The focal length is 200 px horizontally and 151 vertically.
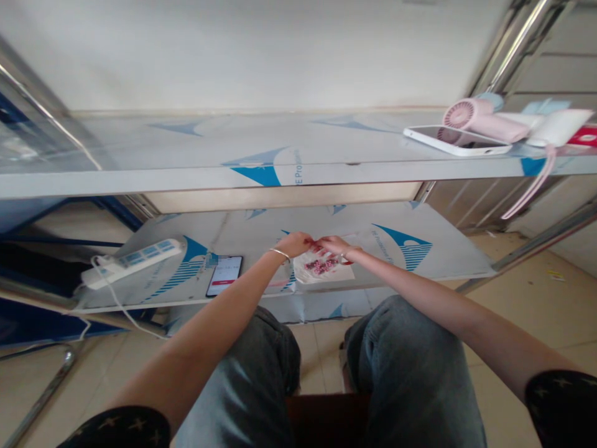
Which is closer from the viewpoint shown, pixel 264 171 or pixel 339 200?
pixel 264 171

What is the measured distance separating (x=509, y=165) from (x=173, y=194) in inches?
38.54

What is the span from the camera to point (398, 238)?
26.67 inches

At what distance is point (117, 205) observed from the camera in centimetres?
78.9

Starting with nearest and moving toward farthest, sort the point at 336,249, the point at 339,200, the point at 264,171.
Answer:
the point at 264,171, the point at 336,249, the point at 339,200

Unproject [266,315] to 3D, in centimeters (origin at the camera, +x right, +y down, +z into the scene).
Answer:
(-5.2, 20.6, 33.9)

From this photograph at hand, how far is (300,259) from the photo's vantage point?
0.628 m

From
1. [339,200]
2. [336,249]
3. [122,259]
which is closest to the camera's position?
[336,249]

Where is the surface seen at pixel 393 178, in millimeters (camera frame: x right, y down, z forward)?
(121, -77, 241)

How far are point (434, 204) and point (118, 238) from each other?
5.597ft

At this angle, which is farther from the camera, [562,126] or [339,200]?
[339,200]

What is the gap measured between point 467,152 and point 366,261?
26.9cm

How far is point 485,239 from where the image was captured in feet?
4.101

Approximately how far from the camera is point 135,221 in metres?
0.837

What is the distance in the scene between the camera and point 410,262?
1.908 ft

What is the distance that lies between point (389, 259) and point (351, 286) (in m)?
0.173

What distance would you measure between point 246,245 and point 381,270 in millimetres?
474

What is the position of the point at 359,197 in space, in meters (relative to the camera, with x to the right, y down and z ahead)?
(0.281, -0.157, 0.879)

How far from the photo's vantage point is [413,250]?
0.623 m

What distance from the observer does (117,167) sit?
1.852ft

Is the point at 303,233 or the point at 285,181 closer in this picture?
the point at 285,181

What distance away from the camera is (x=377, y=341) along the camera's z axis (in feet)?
1.043

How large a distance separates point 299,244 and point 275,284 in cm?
23.3
